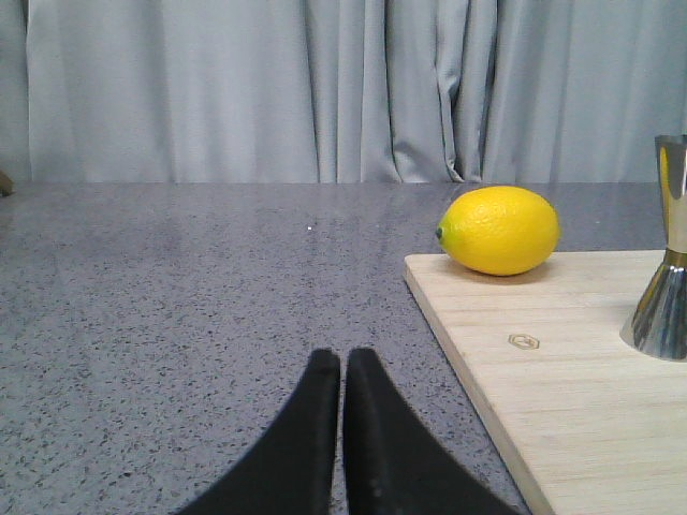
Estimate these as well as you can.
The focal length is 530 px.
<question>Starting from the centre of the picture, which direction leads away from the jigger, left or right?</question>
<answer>left</answer>
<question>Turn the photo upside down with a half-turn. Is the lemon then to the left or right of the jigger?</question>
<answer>right</answer>
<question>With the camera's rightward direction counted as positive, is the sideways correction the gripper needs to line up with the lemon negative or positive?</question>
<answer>positive</answer>
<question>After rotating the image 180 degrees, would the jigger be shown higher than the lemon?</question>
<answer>yes</answer>
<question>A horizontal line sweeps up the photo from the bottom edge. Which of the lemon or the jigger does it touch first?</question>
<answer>the jigger</answer>
